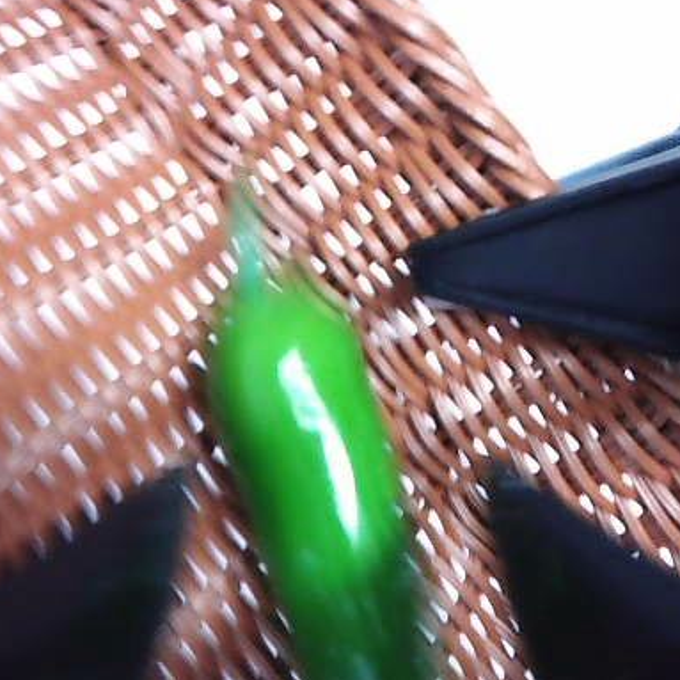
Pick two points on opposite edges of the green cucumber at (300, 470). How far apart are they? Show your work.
True size: about 2.9 cm
Edges: (239, 490), (391, 442)
Size in pixels = sqrt((391 - 239)^2 + (490 - 442)^2) = 159 px
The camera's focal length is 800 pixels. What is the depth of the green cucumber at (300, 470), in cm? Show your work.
Distance = focal length * true size / size in pixels = 800 * 2.9 / 159 = 14.6 cm
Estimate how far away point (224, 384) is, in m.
0.146
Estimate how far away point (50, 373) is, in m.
0.145
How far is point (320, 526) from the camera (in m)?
0.140
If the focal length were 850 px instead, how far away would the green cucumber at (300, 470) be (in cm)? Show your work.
Distance = focal length * true size / size in pixels = 850 * 2.9 / 159 = 15.5 cm
